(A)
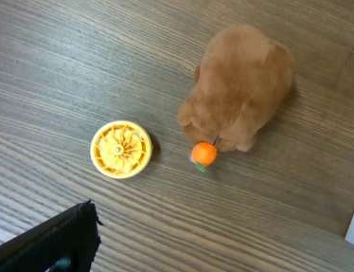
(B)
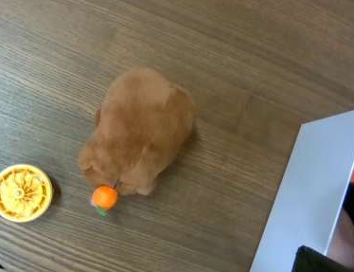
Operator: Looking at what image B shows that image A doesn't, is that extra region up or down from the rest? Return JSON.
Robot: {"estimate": "up"}
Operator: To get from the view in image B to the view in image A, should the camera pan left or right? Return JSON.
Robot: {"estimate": "left"}
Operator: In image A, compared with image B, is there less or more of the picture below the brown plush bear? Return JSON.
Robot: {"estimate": "more"}
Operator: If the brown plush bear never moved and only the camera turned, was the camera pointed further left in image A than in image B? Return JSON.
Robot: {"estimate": "yes"}
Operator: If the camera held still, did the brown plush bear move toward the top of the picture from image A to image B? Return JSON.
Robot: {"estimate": "no"}
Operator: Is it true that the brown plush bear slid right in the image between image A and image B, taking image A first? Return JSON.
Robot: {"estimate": "no"}
